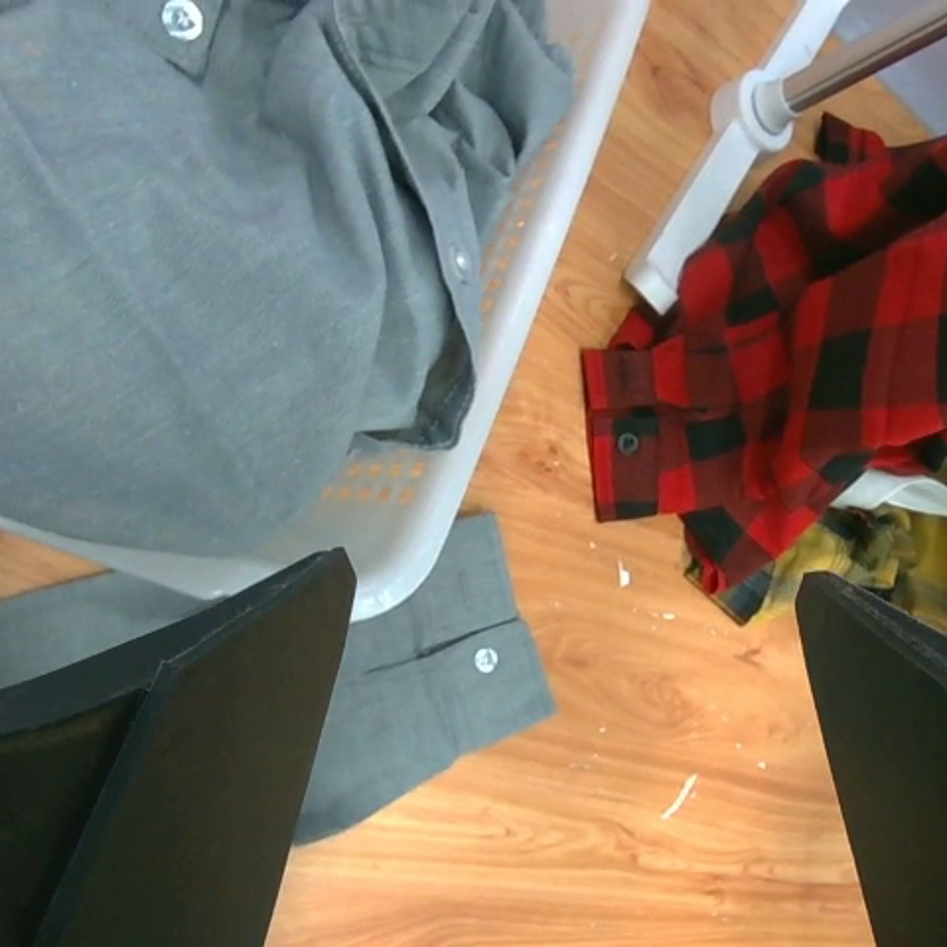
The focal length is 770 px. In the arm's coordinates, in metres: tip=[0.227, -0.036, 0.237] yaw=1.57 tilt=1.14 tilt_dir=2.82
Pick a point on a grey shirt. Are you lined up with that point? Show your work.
Grey shirt: pixel (214, 212)
Going straight down, the gripper lands at: (277, 587)
Gap right in the picture: about -0.059 m
Gap up in the picture: about 0.095 m
Picture right, in the arm's axes = (cos(yaw), sin(yaw)) = (cos(1.57), sin(1.57)) = (0.001, 1.000)
Picture up, in the arm's axes = (-sin(yaw), cos(yaw)) = (-1.000, 0.001)
Move = gap right * picture right + gap up * picture up = -0.059 * (0.001, 1.000) + 0.095 * (-1.000, 0.001) = (-0.095, -0.059) m
Goal = tip + move = (0.227, -0.036) + (-0.095, -0.059) = (0.132, -0.095) m
Distance to move = sqrt((-0.095)^2 + (-0.059)^2) = 0.112 m
Lined up (within 0.02 m)? 0.112 >= 0.02, so no
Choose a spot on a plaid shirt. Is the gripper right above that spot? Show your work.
Plaid shirt: pixel (859, 314)
Going straight down, the gripper lands at: (277, 587)
Gap right in the picture: about 0.222 m
Gap up in the picture: about 0.136 m
Picture right, in the arm's axes = (cos(yaw), sin(yaw)) = (cos(1.57), sin(1.57)) = (0.001, 1.000)
Picture up, in the arm's axes = (-sin(yaw), cos(yaw)) = (-1.000, 0.001)
Move = gap right * picture right + gap up * picture up = 0.222 * (0.001, 1.000) + 0.136 * (-1.000, 0.001) = (-0.136, 0.222) m
Goal = tip + move = (0.227, -0.036) + (-0.136, 0.222) = (0.091, 0.186) m
Distance to move = sqrt((-0.136)^2 + 0.222^2) = 0.260 m
Lined up (within 0.02 m)? 0.260 >= 0.02, so no
